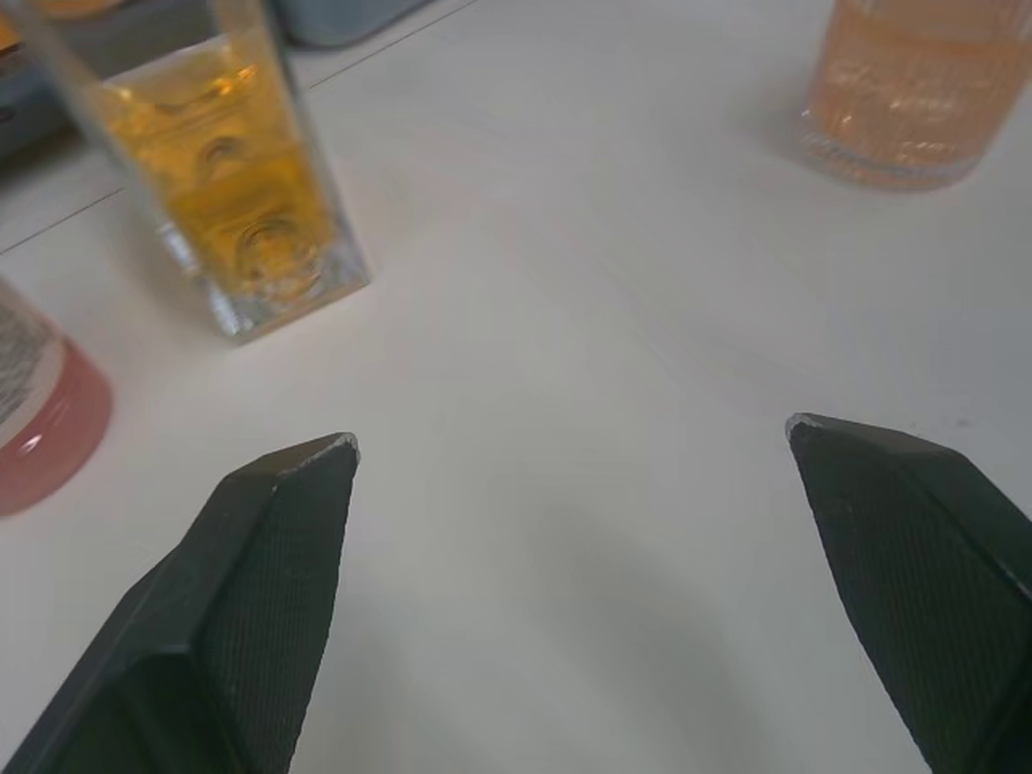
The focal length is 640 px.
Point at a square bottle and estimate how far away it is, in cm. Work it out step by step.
Position in the image: (241, 176)
Endpoints: (126, 182), (288, 68)
Size in pixels = sqrt((288 - 126)^2 + (182 - 68)^2) = 198 px
Physical size ≈ 5.5 cm
Depth = focal length * physical size / size in pixels = 640 * 5.5 / 198 = 17.8 cm
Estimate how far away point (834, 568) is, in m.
0.089
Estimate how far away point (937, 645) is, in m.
0.067
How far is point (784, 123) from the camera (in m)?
0.264
